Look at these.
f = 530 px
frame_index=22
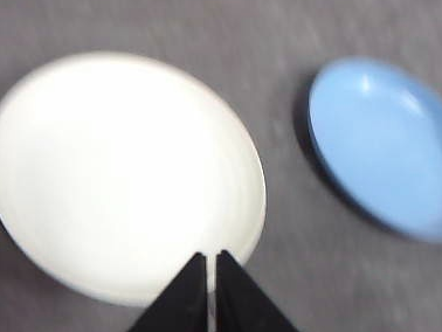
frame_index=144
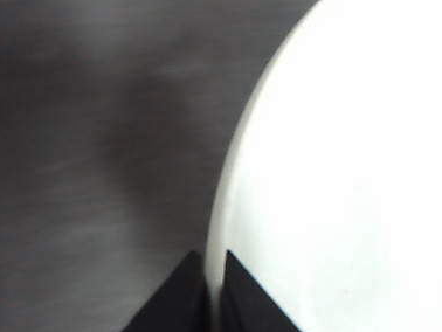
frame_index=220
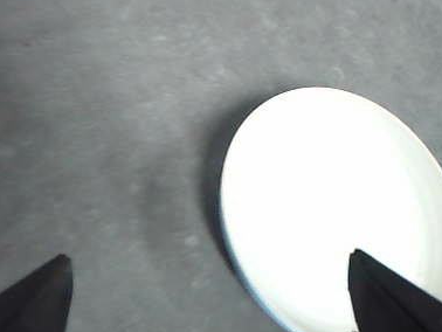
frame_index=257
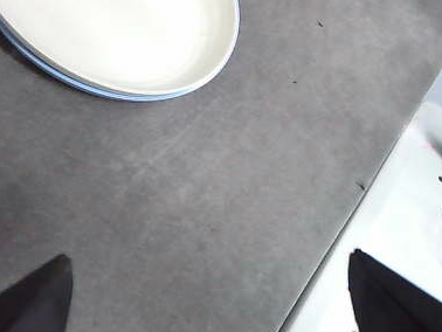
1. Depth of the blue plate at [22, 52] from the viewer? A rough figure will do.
34 cm
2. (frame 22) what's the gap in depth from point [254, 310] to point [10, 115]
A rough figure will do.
27 cm
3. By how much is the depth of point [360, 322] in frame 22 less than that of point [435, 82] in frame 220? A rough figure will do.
9 cm
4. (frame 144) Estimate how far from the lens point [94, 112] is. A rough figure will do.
28 cm
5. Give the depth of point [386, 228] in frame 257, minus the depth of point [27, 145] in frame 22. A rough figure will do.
9 cm
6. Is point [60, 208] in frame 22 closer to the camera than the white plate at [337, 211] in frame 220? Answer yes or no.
yes
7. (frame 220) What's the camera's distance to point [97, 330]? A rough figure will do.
35 cm
